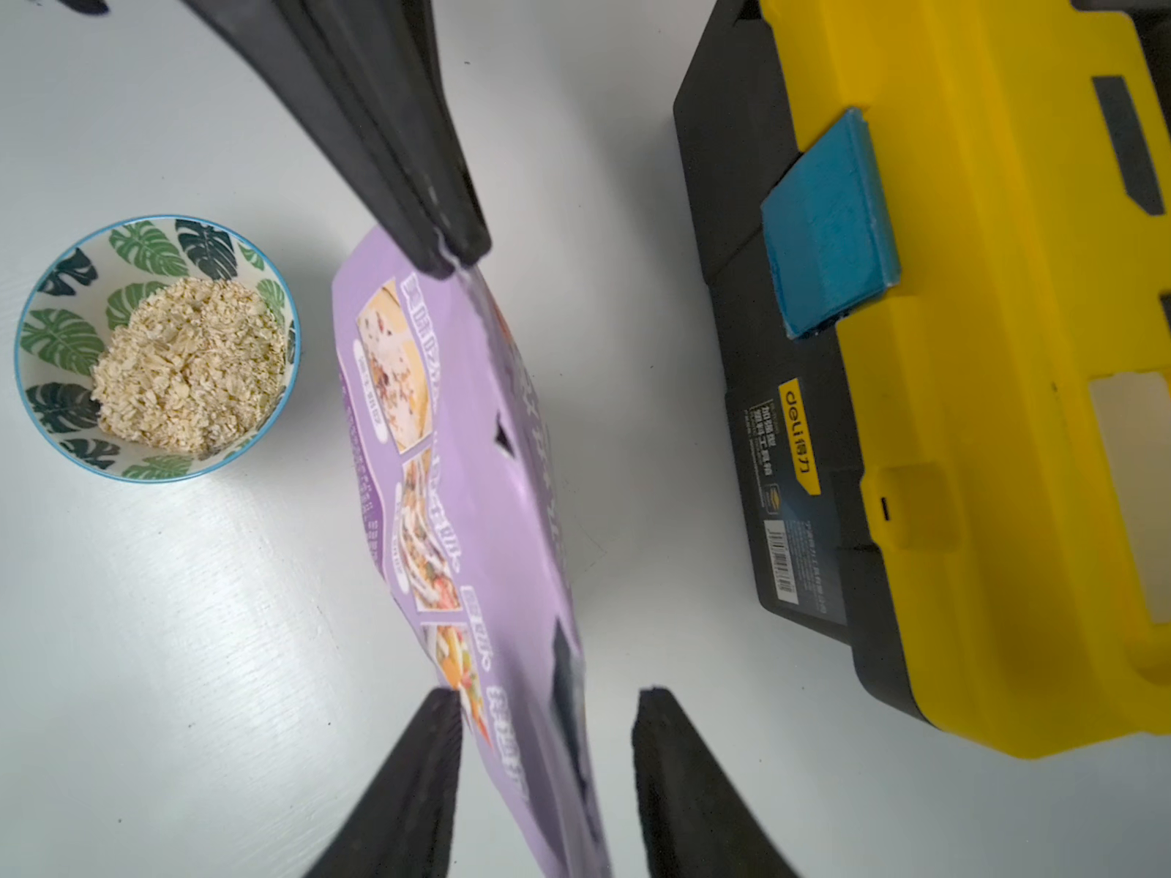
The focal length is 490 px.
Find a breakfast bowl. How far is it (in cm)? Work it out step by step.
Pixel: (61, 343)
Edge pixels: (157, 216), (157, 481)
Apparent size = 481 - 216 = 265 px
Physical size: about 12.2 cm
Depth = focal length * physical size / apparent size = 490 * 12.2 / 265 = 22.6 cm
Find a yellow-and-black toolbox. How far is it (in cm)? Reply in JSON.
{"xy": [1035, 380], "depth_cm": 14.6}
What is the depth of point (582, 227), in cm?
33.1
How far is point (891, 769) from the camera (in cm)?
30.8
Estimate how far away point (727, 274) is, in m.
0.303
